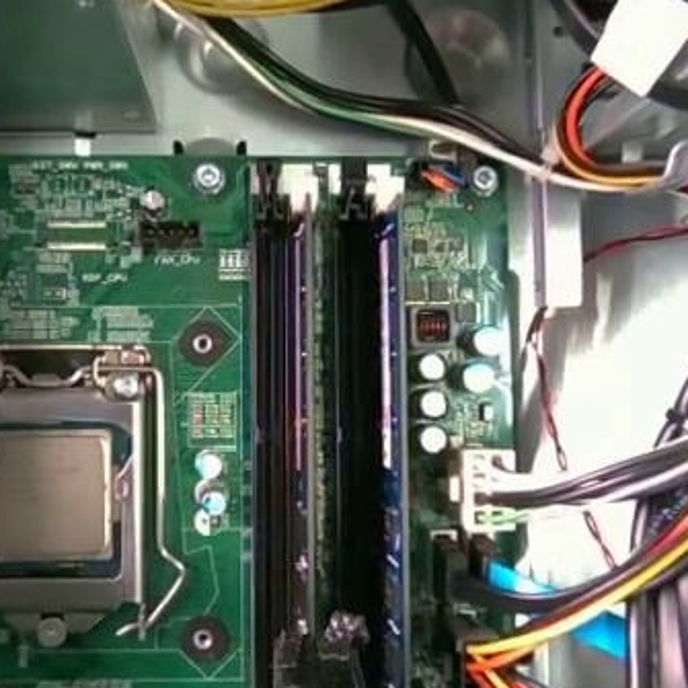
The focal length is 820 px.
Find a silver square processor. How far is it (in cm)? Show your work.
Pixel: (52, 502)
Edges: (49, 433), (52, 562)
Size in pixels = sqrt((52 - 49)**2 + (562 - 433)**2) = 129 px
Physical size ~ 3.2 cm
Distance = focal length * physical size / size in pixels = 820 * 3.2 / 129 = 20.3 cm
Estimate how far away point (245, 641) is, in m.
0.206
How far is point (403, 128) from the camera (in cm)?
20.9
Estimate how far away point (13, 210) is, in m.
0.212
